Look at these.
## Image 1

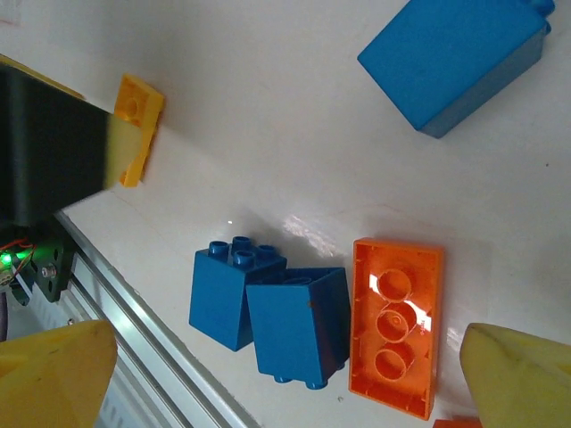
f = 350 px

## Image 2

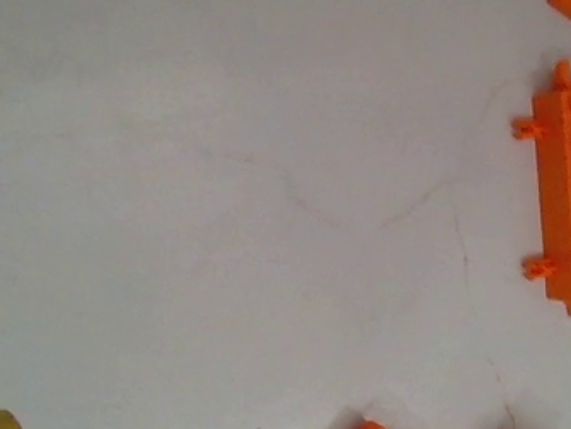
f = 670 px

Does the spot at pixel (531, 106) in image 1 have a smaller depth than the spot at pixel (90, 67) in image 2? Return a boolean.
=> true
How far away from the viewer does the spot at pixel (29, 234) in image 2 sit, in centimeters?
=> 21.8 centimetres
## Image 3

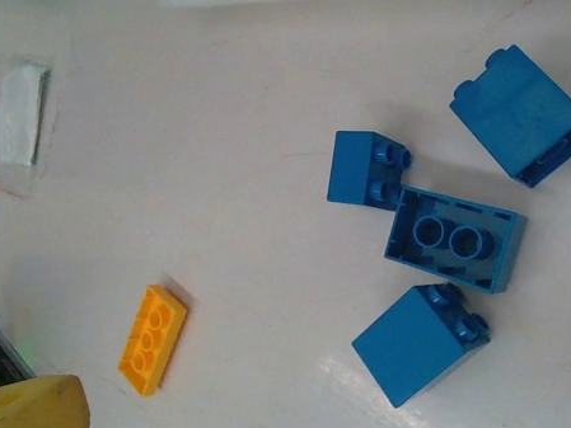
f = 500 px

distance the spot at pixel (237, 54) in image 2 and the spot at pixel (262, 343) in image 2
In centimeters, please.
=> 10.6 centimetres
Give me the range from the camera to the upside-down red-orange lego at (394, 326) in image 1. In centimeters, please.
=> 13.4 centimetres
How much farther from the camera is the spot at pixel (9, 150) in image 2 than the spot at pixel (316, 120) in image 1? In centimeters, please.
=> 5.9 centimetres
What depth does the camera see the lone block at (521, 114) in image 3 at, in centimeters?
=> 17.1 centimetres
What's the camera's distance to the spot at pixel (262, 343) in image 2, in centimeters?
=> 24.9 centimetres
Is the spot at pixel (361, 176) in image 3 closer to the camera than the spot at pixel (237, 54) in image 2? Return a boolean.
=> true
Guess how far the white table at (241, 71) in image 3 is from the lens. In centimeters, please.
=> 30.6 centimetres
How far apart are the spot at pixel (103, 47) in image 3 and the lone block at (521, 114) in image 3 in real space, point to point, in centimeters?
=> 33.9 centimetres
